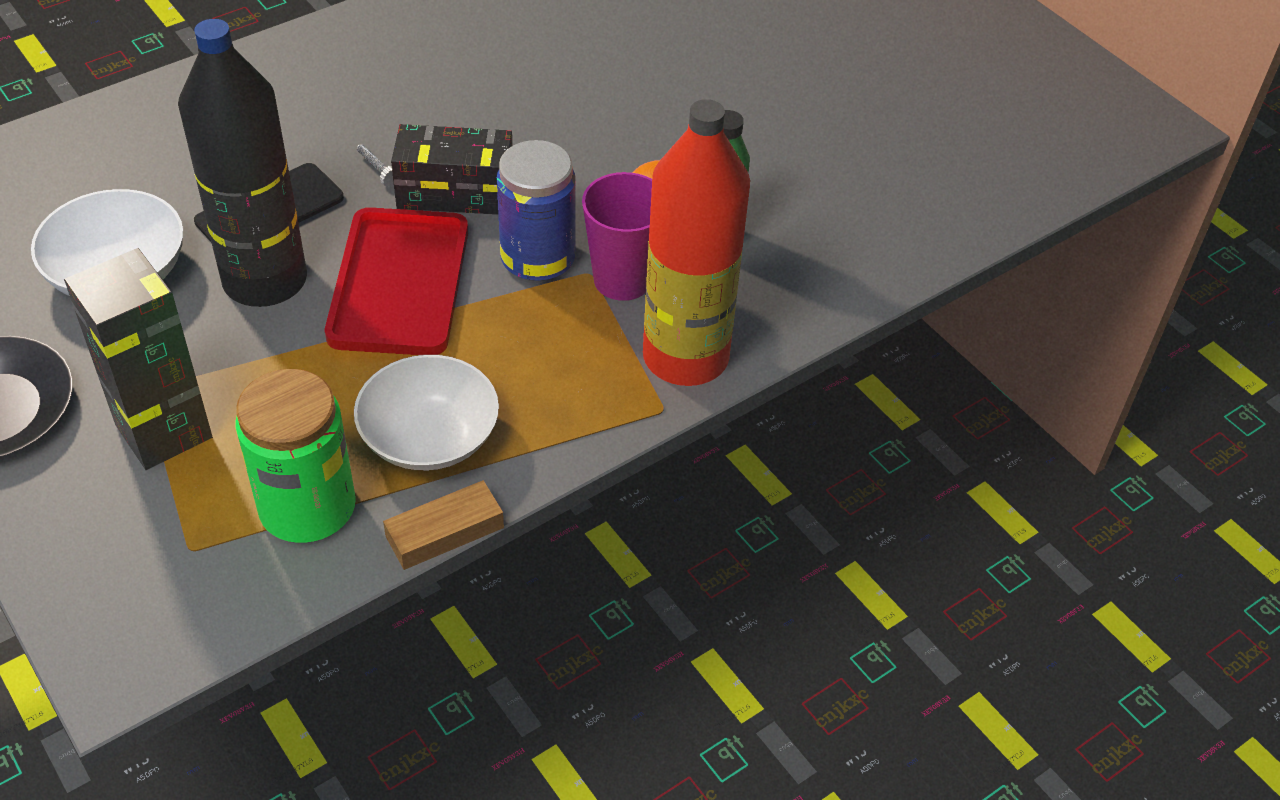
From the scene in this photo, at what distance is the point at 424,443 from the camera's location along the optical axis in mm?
1465

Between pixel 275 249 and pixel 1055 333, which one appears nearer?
pixel 275 249

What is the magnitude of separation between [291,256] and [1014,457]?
1.207 meters

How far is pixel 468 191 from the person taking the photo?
165.6 cm

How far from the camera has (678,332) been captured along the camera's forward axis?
4.838 feet

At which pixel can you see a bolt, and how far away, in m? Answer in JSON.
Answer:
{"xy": [378, 165], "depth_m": 1.703}

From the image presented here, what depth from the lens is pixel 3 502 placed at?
55.56 inches

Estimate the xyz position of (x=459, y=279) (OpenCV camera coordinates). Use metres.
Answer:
(-0.188, -0.126, 1.610)

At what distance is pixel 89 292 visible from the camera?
1.309 metres

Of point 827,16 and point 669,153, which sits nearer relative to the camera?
point 669,153

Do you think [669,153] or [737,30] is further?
[737,30]

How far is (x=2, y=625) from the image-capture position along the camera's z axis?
2.063m

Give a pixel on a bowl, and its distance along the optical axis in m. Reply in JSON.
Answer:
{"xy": [426, 411], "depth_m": 1.491}

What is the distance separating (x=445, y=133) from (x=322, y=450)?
0.487m

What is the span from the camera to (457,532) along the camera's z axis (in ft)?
4.528

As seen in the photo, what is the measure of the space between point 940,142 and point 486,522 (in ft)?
2.452

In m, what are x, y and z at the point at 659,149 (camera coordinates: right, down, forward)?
(0.022, -0.286, 1.760)

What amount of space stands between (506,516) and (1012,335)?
3.745 ft

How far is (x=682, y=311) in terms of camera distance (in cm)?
145.2
